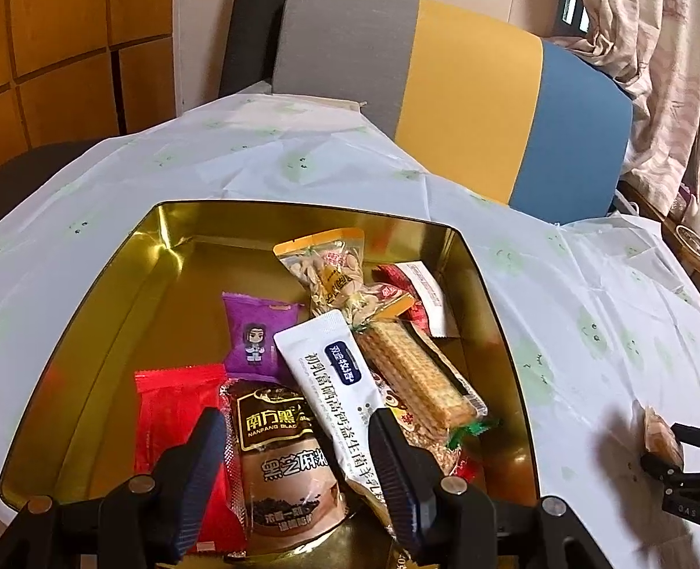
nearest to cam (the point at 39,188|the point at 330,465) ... point at 330,465
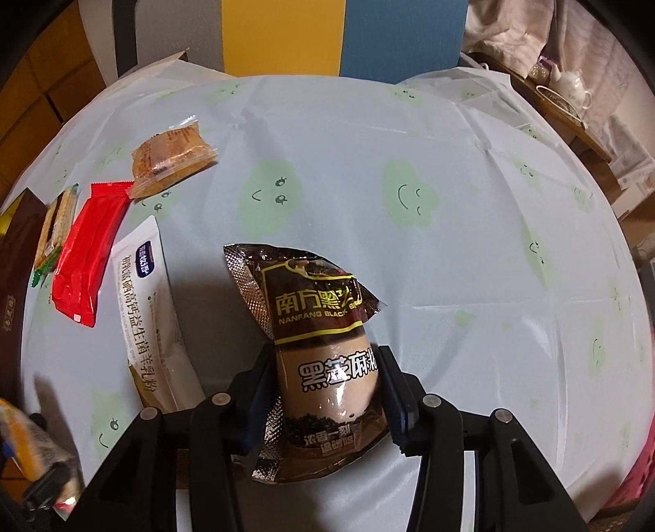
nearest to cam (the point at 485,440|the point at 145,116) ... point at 485,440
